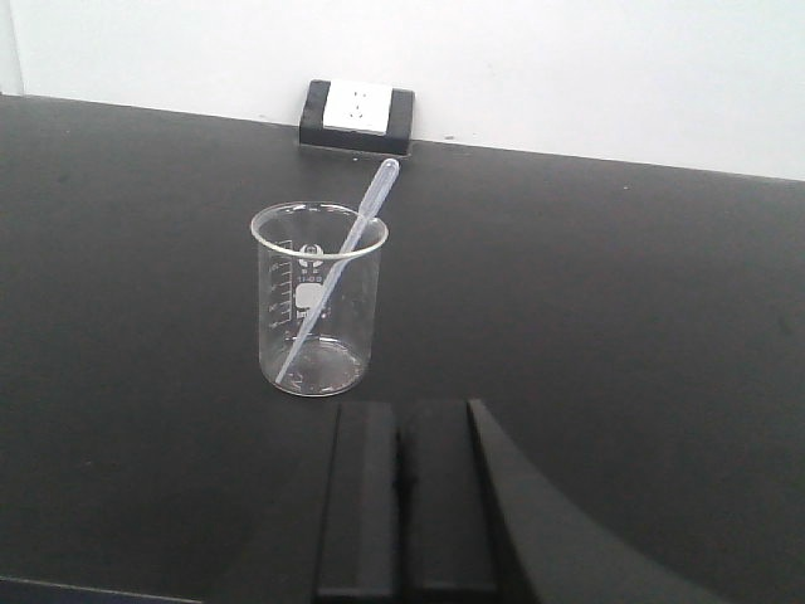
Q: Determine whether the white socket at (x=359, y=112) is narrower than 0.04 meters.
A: No.
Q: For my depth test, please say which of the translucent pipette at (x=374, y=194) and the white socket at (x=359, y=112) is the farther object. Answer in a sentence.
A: Comparing how far the translucent pipette at (x=374, y=194) and the white socket at (x=359, y=112) are from the camera, the farther is the white socket.
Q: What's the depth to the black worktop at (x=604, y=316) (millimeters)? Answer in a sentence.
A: The black worktop at (x=604, y=316) is at a depth of 489 millimeters.
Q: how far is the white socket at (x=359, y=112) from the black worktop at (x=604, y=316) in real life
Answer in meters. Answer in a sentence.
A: The black worktop at (x=604, y=316) and the white socket at (x=359, y=112) sit about 0.48 meters from each other.
